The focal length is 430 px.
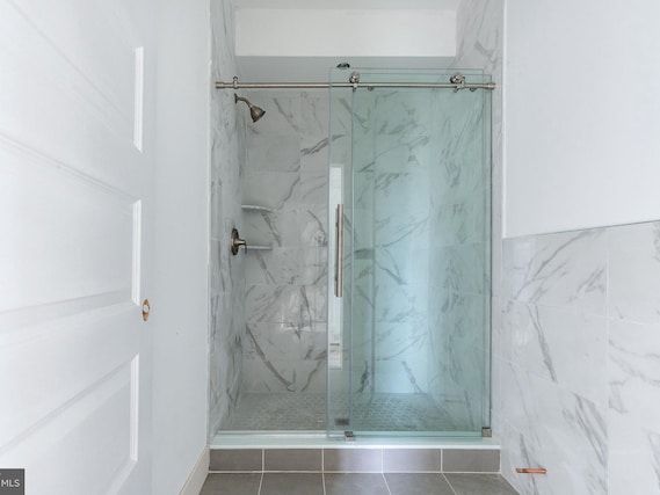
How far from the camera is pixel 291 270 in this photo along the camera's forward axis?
311 centimetres

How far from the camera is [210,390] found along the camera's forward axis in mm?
1911

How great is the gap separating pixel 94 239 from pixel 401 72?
1.72 m

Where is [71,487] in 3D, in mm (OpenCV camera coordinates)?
(-446, 414, 723)

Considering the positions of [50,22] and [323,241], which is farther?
[323,241]

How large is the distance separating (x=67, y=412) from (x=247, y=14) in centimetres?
249

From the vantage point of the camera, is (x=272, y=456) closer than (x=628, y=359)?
No

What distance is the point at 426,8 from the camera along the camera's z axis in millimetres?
2590

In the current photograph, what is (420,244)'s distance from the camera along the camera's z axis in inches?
82.8

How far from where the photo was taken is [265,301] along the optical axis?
10.1 feet

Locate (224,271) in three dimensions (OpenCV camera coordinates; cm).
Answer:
(-56, 13, 225)

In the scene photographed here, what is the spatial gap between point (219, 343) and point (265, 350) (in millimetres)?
959

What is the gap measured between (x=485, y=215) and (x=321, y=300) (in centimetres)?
143

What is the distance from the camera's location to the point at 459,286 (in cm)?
209

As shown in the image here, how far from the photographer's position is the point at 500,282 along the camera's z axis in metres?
1.94

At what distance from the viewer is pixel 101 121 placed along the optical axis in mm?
838

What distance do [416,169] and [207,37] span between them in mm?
1136

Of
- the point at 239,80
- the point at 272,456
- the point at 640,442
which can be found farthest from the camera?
the point at 239,80

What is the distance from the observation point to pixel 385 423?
2038 millimetres

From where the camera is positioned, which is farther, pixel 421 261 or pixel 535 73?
pixel 421 261

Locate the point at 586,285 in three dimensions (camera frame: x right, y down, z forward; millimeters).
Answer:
(803, 120, 1373)

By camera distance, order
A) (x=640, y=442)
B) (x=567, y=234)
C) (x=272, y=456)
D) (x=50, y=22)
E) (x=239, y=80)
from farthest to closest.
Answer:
1. (x=239, y=80)
2. (x=272, y=456)
3. (x=567, y=234)
4. (x=640, y=442)
5. (x=50, y=22)

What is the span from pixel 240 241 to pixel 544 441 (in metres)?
1.76
